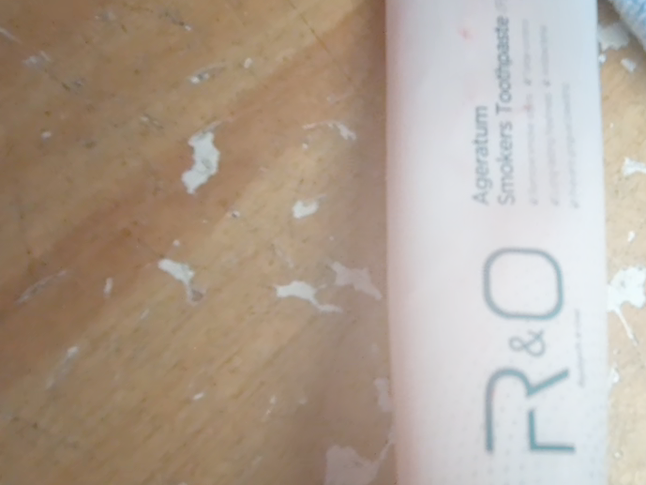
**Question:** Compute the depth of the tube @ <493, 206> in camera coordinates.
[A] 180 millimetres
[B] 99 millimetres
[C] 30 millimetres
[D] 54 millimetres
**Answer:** [B]

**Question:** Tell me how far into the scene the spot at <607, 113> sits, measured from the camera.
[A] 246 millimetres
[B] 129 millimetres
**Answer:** [B]

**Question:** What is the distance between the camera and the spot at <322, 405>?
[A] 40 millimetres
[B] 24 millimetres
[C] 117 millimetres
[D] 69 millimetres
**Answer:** [C]

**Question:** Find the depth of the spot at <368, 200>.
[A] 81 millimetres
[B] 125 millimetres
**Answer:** [B]

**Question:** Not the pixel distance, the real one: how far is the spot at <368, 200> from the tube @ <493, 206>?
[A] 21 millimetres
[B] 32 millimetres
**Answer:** [B]

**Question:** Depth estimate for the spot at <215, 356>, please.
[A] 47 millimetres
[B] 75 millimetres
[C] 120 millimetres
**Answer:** [C]

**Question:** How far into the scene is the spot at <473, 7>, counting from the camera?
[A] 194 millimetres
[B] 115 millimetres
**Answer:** [B]

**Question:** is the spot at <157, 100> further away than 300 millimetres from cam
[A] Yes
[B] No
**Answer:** [B]

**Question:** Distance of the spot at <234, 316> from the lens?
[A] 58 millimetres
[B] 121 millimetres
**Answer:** [B]

